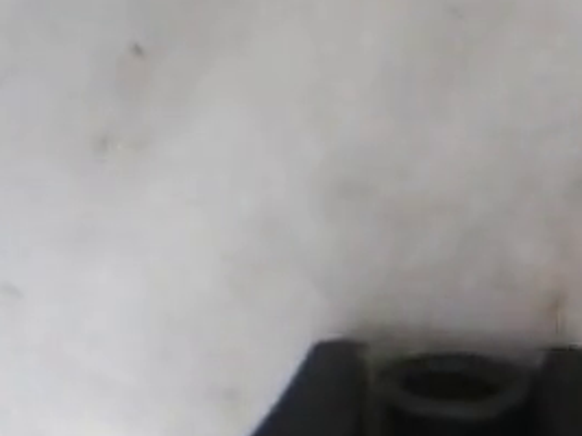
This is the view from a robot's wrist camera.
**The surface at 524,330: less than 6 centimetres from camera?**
no

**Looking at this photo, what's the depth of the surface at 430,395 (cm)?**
11.4 centimetres

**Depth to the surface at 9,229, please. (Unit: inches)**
4.9 inches

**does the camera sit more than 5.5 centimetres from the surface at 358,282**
yes

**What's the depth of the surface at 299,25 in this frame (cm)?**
11.2 centimetres

